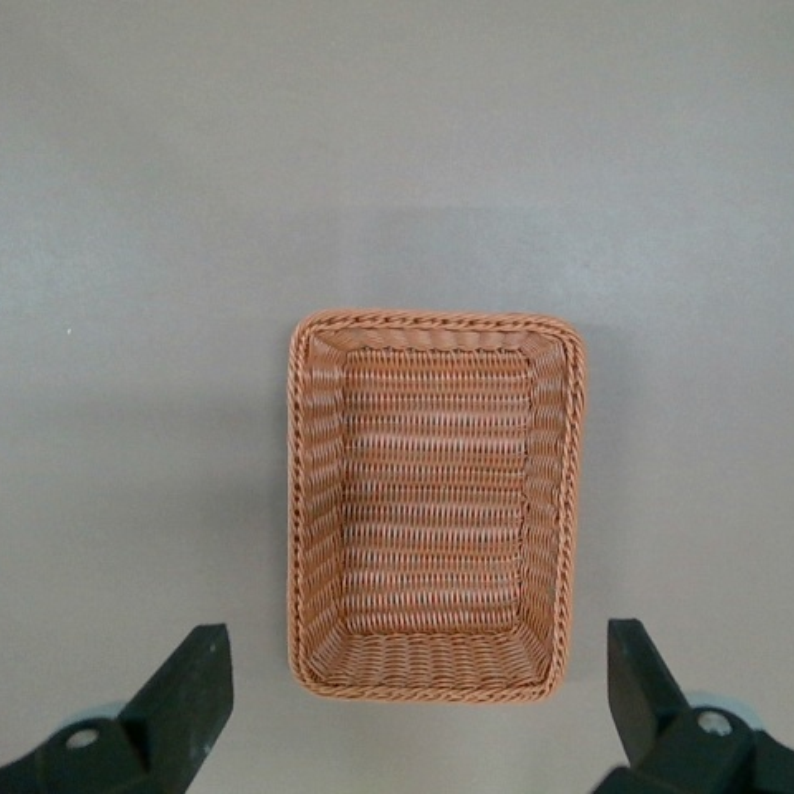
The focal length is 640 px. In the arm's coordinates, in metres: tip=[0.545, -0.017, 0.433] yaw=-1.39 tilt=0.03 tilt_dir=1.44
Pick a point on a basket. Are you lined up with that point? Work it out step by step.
Basket: at (434, 422)
Spot straight below the gripper: (457, 415)
Gap right in the picture ≈ -0.022 m
Gap up in the picture ≈ -0.007 m
Picture right, in the arm's axes = (cos(yaw), sin(yaw)) = (cos(-1.39), sin(-1.39)) = (0.180, -0.984)
Picture up, in the arm's axes = (-sin(yaw), cos(yaw)) = (0.984, 0.180)
Move = gap right · picture right + gap up · picture up = -0.022 · (0.180, -0.984) + (-0.007) · (0.984, 0.180) = (-0.011, 0.020) m
Target = tip + move = (0.545, -0.017) + (-0.011, 0.020) = (0.534, 0.003) m
Length of the move = √((-0.011)² + 0.020²) = 0.023 m
Lined up (within 0.02 m)? 0.023 ≥ 0.02, so no
